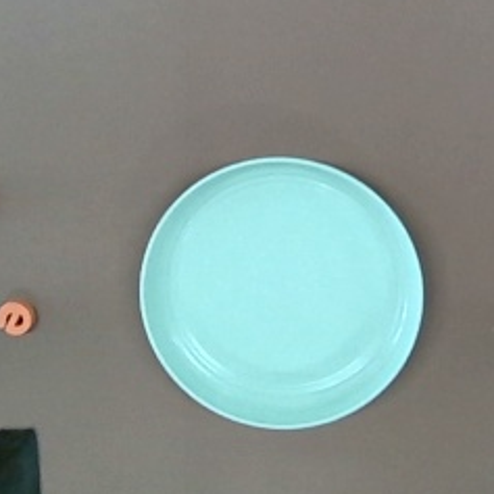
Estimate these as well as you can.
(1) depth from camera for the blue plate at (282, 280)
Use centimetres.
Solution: The camera is separated from the blue plate at (282, 280) by 58.2 cm.
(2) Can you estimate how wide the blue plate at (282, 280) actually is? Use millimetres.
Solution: Width-wise, the blue plate at (282, 280) comes in at 198 mm.
